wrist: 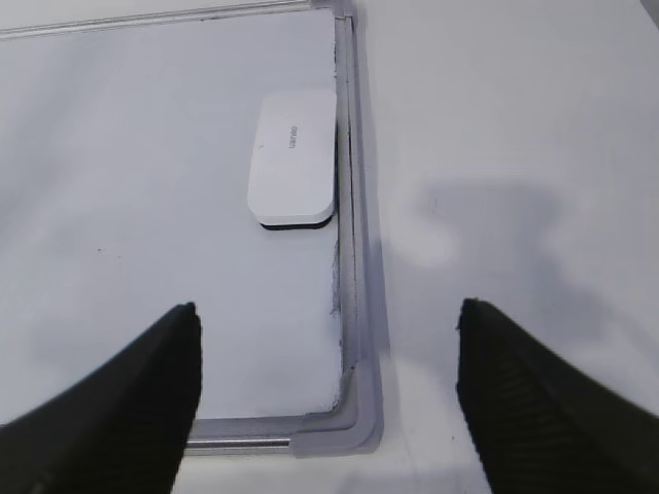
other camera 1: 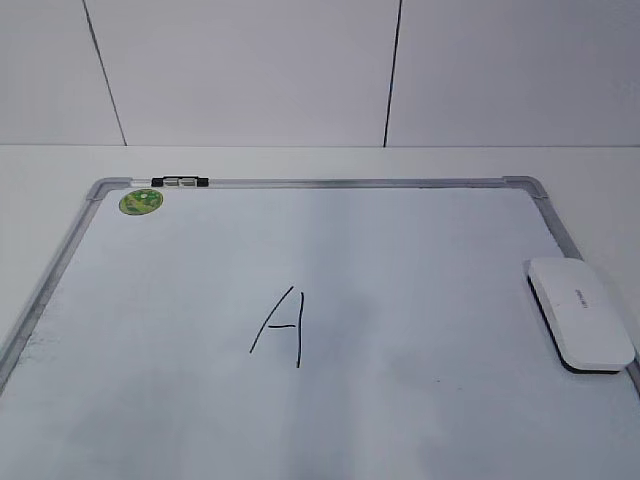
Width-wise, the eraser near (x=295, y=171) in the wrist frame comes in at 64mm.
